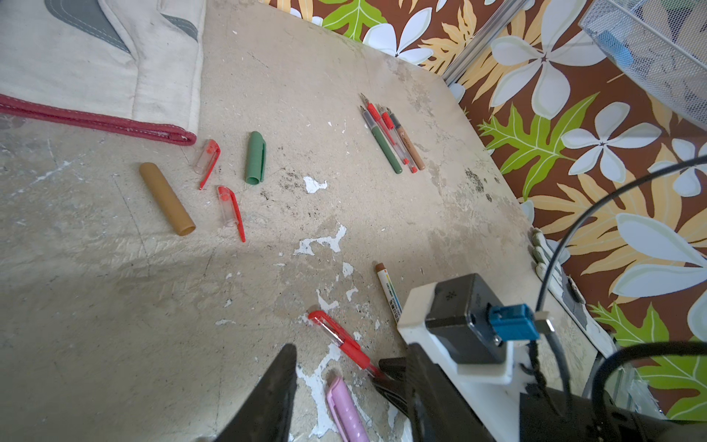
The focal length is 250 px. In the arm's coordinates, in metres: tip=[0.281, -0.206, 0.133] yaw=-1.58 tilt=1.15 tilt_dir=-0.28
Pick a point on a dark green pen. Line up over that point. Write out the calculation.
Dark green pen: pixel (376, 132)
Where the gripper would land: (267, 380)
Offset right in the picture: about 0.105 m
Offset up in the picture: about 0.312 m
Picture right, in the arm's axes = (cos(yaw), sin(yaw)) = (cos(-1.58), sin(-1.58)) = (-0.009, -1.000)
Picture up, in the arm's axes = (-sin(yaw), cos(yaw)) = (1.000, -0.009)
Move = offset right * picture right + offset up * picture up = 0.105 * (-0.009, -1.000) + 0.312 * (1.000, -0.009) = (0.311, -0.108) m
New position = tip + move = (0.281, -0.206) + (0.311, -0.108) = (0.592, -0.314) m
Distance to move = sqrt(0.311^2 + (-0.108)^2) = 0.329 m
Lined up before moving (within 0.02 m)? 0.329 >= 0.02, so no
